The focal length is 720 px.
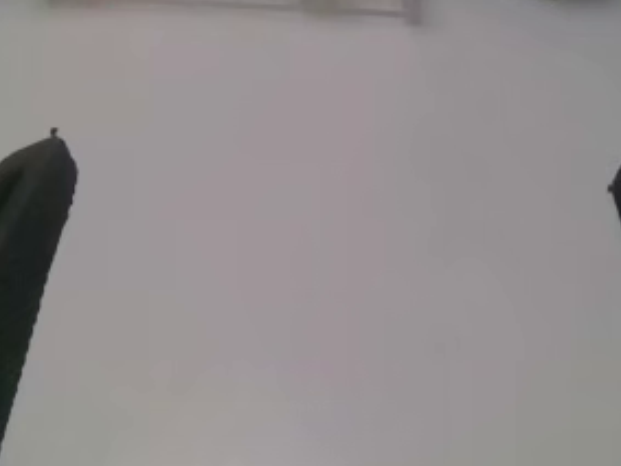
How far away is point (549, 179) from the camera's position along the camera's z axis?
34.7cm

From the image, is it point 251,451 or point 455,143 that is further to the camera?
point 455,143

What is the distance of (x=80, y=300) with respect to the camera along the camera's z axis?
28.1 centimetres

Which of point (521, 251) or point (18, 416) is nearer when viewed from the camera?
point (18, 416)

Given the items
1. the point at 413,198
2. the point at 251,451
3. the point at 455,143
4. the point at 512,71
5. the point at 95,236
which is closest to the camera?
the point at 251,451

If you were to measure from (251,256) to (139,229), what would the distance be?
0.051m

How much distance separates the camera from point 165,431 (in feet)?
0.804

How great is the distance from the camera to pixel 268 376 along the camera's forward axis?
0.861 feet

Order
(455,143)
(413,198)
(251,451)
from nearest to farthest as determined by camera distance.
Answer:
(251,451)
(413,198)
(455,143)

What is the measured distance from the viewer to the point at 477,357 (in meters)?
0.274

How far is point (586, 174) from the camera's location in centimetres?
35.2

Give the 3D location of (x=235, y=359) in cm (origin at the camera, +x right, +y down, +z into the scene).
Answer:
(-2.8, 4.7, 26.7)

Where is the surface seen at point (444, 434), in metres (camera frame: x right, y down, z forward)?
(0.046, 0.069, 0.251)

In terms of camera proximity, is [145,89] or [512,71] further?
[512,71]

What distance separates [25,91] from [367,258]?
8.21 inches

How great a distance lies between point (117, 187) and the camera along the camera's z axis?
1.068 feet

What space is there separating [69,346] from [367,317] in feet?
0.376

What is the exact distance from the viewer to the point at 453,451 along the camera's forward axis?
0.247 m

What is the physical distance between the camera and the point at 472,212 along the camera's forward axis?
12.91 inches

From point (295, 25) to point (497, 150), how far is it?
0.154m

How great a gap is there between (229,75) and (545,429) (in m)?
0.245

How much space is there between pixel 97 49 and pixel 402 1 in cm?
19.3

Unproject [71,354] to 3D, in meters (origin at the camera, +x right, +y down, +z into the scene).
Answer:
(-0.089, 0.045, 0.263)
